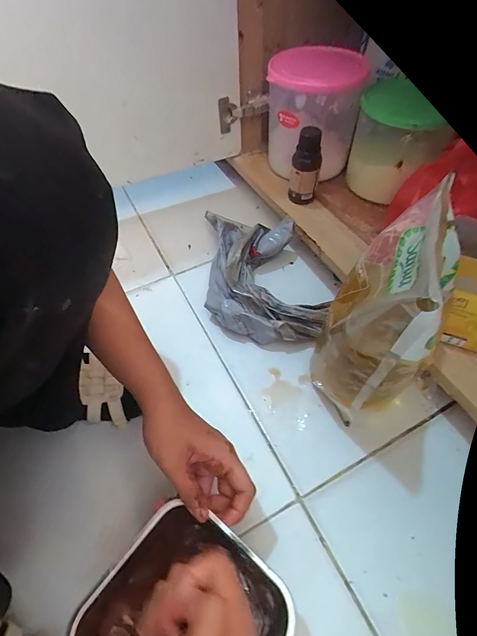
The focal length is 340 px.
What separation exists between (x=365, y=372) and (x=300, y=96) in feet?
1.36

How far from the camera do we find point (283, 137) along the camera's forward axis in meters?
0.57

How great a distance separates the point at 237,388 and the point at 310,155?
0.37 m

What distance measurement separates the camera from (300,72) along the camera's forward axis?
464 millimetres

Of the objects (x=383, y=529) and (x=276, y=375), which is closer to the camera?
(x=383, y=529)

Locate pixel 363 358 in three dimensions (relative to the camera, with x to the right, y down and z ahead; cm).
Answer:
(11.4, 3.7, 31.4)

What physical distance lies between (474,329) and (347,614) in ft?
1.07

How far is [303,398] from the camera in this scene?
464 millimetres

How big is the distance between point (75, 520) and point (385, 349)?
0.39m

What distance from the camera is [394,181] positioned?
1.862ft

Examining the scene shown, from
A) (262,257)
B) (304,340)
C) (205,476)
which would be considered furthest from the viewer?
(262,257)

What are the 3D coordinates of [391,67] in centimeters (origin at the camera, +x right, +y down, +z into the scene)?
(24.5, -40.0, 54.8)

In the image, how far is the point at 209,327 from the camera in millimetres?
545

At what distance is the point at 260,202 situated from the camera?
0.69 meters

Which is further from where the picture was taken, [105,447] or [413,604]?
[105,447]

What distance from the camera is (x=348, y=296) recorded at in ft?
1.19

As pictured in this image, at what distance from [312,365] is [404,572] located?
0.807 feet

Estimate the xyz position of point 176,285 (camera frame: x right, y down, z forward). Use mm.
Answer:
(-108, -57, 598)

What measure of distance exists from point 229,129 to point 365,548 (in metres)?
0.68

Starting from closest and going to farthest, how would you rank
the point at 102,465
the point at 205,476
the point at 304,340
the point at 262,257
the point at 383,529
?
the point at 205,476 < the point at 383,529 < the point at 102,465 < the point at 304,340 < the point at 262,257

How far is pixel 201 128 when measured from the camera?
64.2 cm

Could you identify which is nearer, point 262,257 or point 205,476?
point 205,476

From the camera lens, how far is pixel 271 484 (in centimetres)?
40.6
